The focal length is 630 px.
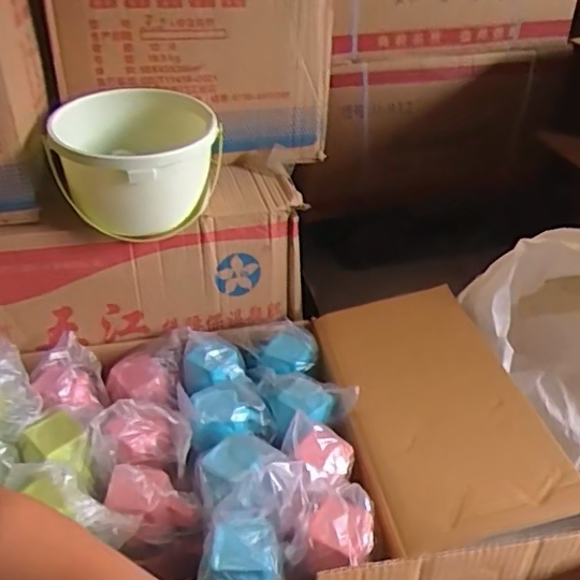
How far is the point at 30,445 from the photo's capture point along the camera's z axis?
0.835 meters

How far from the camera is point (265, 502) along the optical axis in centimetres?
71.1

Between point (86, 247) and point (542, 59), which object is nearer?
point (86, 247)

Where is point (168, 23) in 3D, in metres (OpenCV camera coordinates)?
(-0.175, -0.384, 0.906)

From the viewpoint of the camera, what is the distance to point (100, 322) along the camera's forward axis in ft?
3.188

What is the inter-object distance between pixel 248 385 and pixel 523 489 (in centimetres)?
39.7

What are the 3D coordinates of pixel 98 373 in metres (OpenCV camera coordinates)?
(-0.283, 0.123, 0.929)

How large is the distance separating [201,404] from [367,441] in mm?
238

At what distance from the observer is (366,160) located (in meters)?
1.438

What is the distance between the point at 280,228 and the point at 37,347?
417 millimetres

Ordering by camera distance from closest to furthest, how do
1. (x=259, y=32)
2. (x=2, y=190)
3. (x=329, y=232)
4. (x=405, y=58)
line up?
1. (x=2, y=190)
2. (x=259, y=32)
3. (x=405, y=58)
4. (x=329, y=232)

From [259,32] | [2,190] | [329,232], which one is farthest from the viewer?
[329,232]

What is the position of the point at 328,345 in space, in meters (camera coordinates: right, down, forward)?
(0.058, 0.083, 0.944)

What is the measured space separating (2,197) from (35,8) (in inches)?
11.15

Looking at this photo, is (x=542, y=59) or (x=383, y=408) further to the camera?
(x=542, y=59)

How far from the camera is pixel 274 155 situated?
3.442 feet

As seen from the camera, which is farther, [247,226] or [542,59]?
[542,59]

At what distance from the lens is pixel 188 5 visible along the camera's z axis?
909mm

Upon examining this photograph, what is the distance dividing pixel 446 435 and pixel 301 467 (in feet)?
0.758

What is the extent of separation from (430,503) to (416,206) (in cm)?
86.1

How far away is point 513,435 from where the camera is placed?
79.9cm

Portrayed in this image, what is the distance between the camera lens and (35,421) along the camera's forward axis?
843mm

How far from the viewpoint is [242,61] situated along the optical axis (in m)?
0.973
